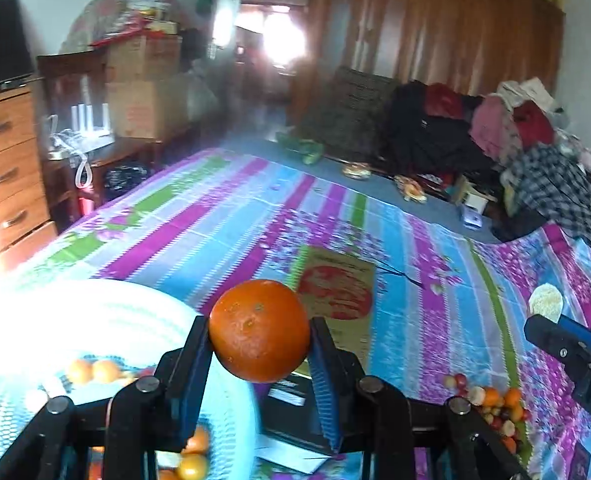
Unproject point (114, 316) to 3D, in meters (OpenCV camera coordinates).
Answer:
(-0.194, 0.081, 0.281)

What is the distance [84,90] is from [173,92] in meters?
0.433

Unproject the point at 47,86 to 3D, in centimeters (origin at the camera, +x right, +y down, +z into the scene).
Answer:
(-92.8, -63.4, 77.9)

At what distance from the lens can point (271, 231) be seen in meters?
0.625

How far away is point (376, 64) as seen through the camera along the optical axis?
1482 millimetres

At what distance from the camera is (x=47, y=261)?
15.08 inches

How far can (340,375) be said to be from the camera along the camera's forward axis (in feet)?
0.264

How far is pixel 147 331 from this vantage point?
0.287 meters

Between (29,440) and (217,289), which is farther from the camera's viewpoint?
(217,289)

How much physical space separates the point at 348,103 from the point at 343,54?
12.37 inches

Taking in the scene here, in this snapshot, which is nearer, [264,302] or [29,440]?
[29,440]

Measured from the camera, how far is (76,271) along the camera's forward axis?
1.271ft

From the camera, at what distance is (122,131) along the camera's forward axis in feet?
3.870

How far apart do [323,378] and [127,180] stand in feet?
4.118

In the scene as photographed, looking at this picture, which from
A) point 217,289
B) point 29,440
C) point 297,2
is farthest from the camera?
point 297,2

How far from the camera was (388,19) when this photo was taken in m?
1.335

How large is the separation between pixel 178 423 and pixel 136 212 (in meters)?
0.585

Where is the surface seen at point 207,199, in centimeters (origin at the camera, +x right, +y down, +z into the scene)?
(-19.7, -9.3, 66.9)

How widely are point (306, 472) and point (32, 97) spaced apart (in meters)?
1.096

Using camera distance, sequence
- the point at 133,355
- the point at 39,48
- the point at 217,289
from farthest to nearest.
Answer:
the point at 39,48
the point at 217,289
the point at 133,355

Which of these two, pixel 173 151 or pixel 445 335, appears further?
pixel 173 151

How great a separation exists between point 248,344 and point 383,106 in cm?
166.4

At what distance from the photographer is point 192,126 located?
4.941ft
